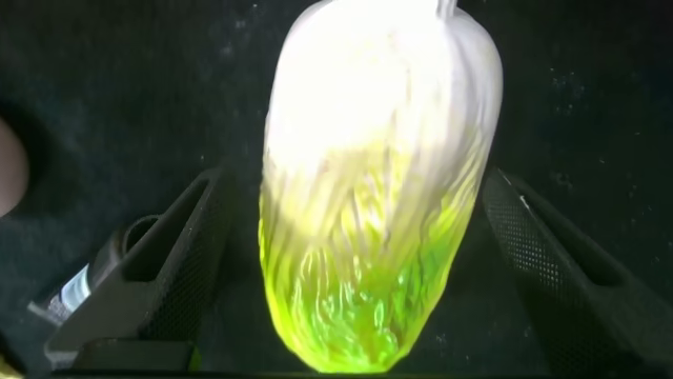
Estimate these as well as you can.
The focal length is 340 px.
Along the camera's viewing axis, the cabbage seen at (380, 211) is 11 cm out.
The spot at (502, 282) sits 19 cm from the camera.
The distance between the lens and the spot at (198, 184) is 11 cm.
The distance from the camera to the spot at (218, 33) comes out to 15 cm.
The segment joining the spot at (198, 184) and the cabbage seen at (380, 211) has a length of 6 cm.
Ranking the spot at (605, 68) and the spot at (28, 271) by depth, the farther comes out as the spot at (28, 271).
The camera sees the spot at (616, 53) at a depth of 14 cm.
